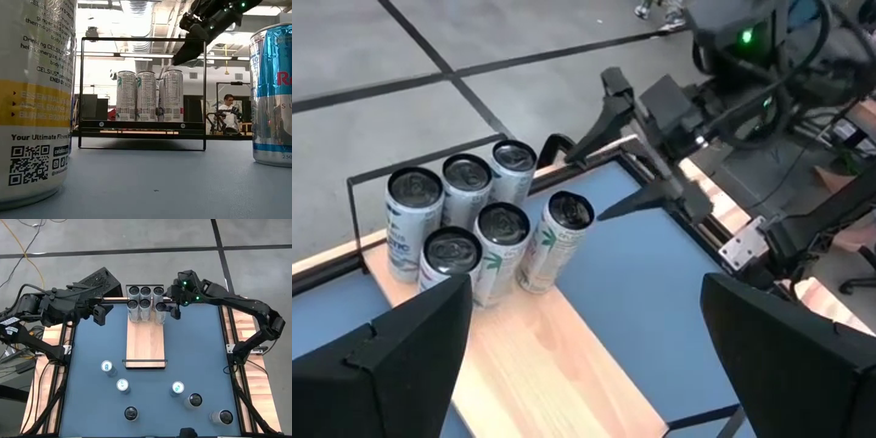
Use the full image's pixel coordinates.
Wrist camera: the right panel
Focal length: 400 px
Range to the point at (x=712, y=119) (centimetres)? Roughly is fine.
38 centimetres.
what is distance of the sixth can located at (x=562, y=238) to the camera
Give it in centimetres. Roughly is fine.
43 centimetres.
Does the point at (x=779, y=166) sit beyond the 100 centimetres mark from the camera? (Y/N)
Y.
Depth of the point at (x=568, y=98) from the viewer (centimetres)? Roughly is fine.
231 centimetres.
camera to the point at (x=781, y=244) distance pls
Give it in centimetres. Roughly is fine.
69 centimetres.
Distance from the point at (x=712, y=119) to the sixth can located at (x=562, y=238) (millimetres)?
190 millimetres.
